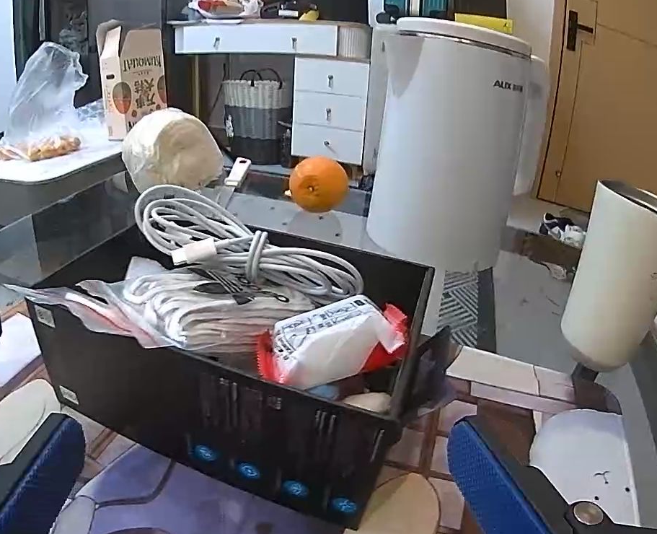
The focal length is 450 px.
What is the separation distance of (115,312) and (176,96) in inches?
87.78

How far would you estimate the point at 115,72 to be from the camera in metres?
1.024

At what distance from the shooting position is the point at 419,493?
0.188 metres

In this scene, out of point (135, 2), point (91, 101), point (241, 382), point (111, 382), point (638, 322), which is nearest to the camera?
point (241, 382)

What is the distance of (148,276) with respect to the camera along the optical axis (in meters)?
0.195

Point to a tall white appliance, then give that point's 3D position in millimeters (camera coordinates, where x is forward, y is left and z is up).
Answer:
(448, 156), at (364, -105, 95)

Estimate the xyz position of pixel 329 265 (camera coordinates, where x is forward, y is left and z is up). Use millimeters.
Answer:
(230, 0, 1)

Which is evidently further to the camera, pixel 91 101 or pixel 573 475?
pixel 91 101

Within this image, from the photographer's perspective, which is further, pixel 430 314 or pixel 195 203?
pixel 430 314

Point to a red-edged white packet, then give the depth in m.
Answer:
(332, 341), 0.162 m

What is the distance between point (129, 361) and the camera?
0.159 m

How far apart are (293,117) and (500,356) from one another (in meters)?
1.857

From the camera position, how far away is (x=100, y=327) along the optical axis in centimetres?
15.2

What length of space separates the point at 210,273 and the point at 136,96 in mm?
1118

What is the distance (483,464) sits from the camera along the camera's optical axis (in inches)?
3.56

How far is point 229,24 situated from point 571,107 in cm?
174.2

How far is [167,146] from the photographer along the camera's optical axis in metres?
0.481

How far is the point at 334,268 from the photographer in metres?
0.227

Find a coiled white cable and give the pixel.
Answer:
[239, 244]

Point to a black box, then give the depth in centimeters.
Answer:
(230, 410), 15.1 centimeters

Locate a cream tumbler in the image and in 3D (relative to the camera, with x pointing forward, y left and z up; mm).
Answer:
[619, 280], at (256, -201, -5)

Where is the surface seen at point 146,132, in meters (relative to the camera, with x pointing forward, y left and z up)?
(0.478, 0.211, 0.164)
